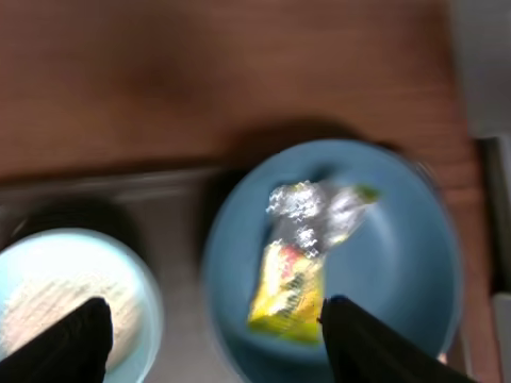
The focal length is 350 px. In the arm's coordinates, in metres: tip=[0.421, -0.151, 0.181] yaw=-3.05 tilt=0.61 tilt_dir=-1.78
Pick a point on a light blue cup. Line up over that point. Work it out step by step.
Light blue cup: pixel (64, 251)
Where the gripper would land: (164, 262)
Gap right in the image ≈ -0.075 m
Gap up in the image ≈ 0.008 m
Image right, in the arm's axes = (cos(yaw), sin(yaw)) = (cos(-3.05), sin(-3.05)) = (-0.996, -0.091)
Image up, in the arm's axes = (-sin(yaw), cos(yaw)) = (0.091, -0.996)
Move = gap right * image right + gap up * image up = -0.075 * (-0.996, -0.091) + 0.008 * (0.091, -0.996) = (0.075, -0.001) m
Goal = tip + move = (0.421, -0.151) + (0.075, -0.001) = (0.496, -0.152) m
Distance to move = sqrt(0.075^2 + (-0.001)^2) = 0.075 m
Already lined up (within 0.02 m)? 0.075 >= 0.02, so no
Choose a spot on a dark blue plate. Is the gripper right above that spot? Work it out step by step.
Dark blue plate: pixel (393, 267)
Where the gripper would land: (164, 262)
Gap right in the image ≈ 0.194 m
Gap up in the image ≈ -0.004 m
Image right, in the arm's axes = (cos(yaw), sin(yaw)) = (cos(-3.05), sin(-3.05)) = (-0.996, -0.091)
Image up, in the arm's axes = (-sin(yaw), cos(yaw)) = (0.091, -0.996)
Move = gap right * image right + gap up * image up = 0.194 * (-0.996, -0.091) + (-0.004) * (0.091, -0.996) = (-0.194, -0.014) m
Goal = tip + move = (0.421, -0.151) + (-0.194, -0.014) = (0.227, -0.165) m
Distance to move = sqrt((-0.194)^2 + (-0.014)^2) = 0.195 m
Lined up (within 0.02 m)? 0.195 >= 0.02, so no
